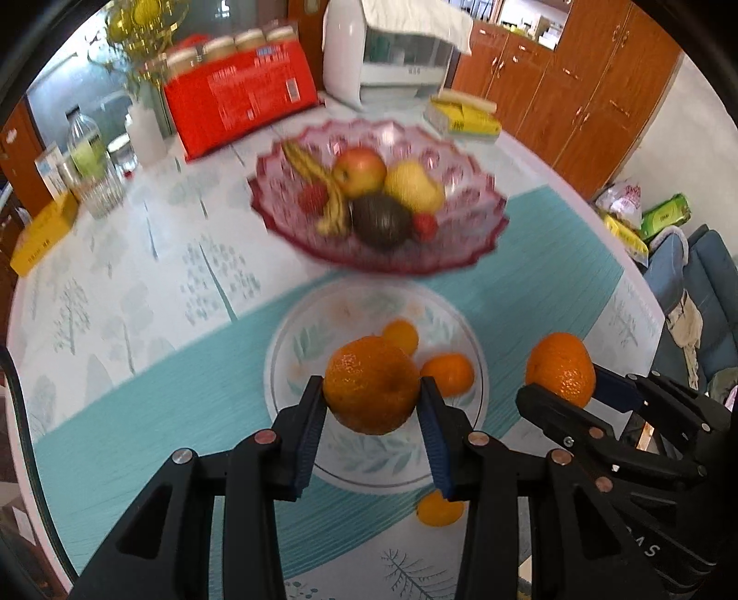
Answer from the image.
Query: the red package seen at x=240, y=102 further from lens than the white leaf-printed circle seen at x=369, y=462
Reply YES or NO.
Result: YES
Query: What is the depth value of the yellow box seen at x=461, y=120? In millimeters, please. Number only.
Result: 423
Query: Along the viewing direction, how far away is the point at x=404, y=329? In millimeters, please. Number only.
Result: 235
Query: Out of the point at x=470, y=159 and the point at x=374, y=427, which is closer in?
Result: point at x=374, y=427
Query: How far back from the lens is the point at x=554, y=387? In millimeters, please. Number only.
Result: 111
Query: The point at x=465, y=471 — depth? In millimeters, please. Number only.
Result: 67
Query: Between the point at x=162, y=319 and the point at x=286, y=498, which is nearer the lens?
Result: point at x=286, y=498
